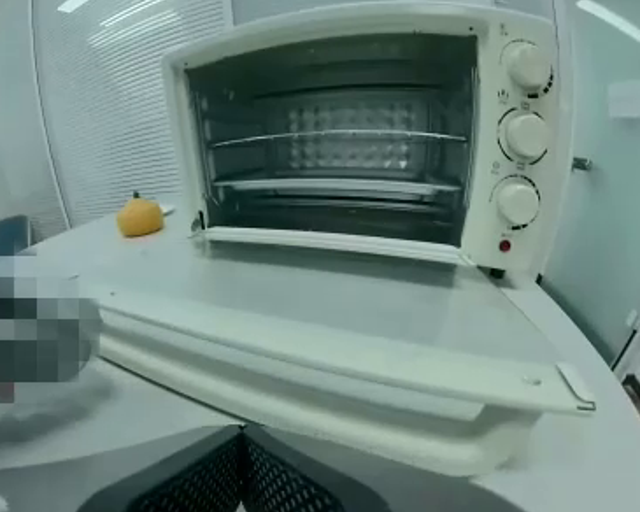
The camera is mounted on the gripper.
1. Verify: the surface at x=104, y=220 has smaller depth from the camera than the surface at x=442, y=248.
No.
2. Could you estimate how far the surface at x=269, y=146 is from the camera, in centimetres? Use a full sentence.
Looking through the camera, the surface at x=269, y=146 is about 48.2 centimetres away.
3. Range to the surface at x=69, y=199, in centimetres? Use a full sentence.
From the lens, the surface at x=69, y=199 is about 99.4 centimetres away.
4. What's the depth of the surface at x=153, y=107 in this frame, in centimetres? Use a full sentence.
The surface at x=153, y=107 has a depth from the camera of 83.5 centimetres.
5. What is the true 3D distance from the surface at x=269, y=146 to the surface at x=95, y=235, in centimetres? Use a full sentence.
The segment joining the surface at x=269, y=146 and the surface at x=95, y=235 has a length of 43.9 centimetres.
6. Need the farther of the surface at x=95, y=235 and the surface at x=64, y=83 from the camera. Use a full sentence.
Measured from the camera, the farther of the surface at x=95, y=235 and the surface at x=64, y=83 is the surface at x=64, y=83.
